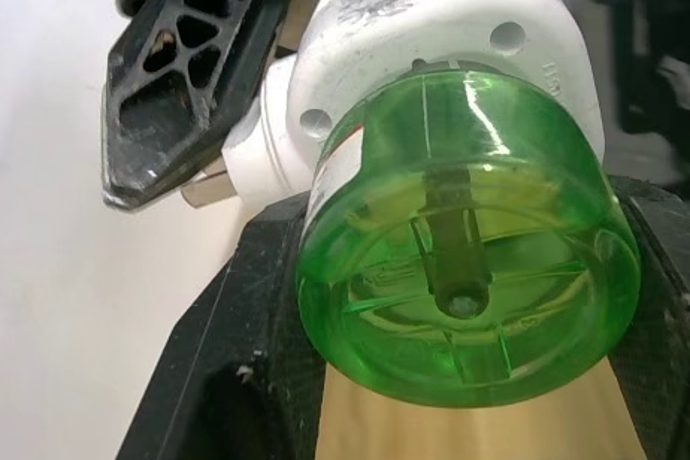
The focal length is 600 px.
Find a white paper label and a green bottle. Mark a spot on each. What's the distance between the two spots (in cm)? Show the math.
White paper label: pixel (342, 163), depth ≈ 7.3 cm
Green bottle: pixel (469, 263), depth ≈ 7.0 cm
Gap in the image plane ≈ 1.9 cm
Depth gap = 7.3 − 7.0 = 0.3 cm
Total distance = √(gap in the image plane² + depth gap²) = √(1.9² + 0.3²) = 1.9 cm
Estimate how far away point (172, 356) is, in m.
0.06
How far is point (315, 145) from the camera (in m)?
0.10
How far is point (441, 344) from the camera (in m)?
0.08
